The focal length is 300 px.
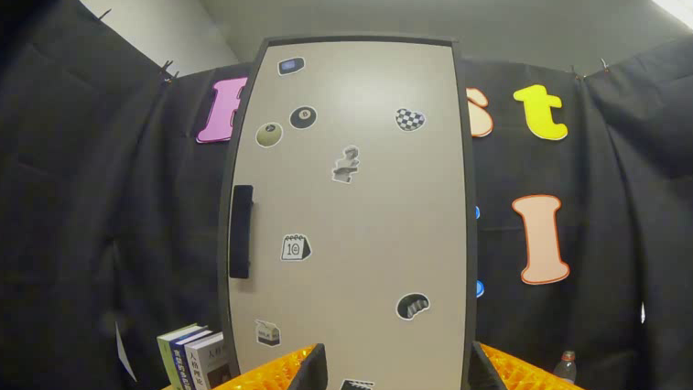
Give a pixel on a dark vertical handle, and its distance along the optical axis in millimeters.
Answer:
[241, 231], 422 millimeters

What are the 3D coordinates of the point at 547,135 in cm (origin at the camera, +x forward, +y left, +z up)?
(83.2, -65.8, 25.5)

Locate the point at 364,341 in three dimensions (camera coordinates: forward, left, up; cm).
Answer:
(37.7, -1.8, -23.4)

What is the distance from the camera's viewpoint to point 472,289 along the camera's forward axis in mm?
383

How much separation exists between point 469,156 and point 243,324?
44.9 cm

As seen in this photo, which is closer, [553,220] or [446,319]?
[446,319]

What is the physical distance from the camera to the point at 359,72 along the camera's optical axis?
0.49 m

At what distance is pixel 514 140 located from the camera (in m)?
0.87

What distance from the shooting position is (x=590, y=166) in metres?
0.73

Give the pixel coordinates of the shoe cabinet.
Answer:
(353, 237)

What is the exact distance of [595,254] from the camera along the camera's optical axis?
64.0cm

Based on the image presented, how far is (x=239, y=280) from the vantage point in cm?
41.0

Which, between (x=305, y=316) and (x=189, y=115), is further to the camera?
(x=189, y=115)

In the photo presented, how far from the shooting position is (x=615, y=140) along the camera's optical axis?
2.212 ft

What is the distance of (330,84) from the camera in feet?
1.61

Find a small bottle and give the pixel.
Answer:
(564, 365)

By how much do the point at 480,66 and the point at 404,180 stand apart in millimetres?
917

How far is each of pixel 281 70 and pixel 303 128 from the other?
162mm

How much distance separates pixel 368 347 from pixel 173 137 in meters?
1.15

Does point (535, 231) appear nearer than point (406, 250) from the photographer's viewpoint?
No
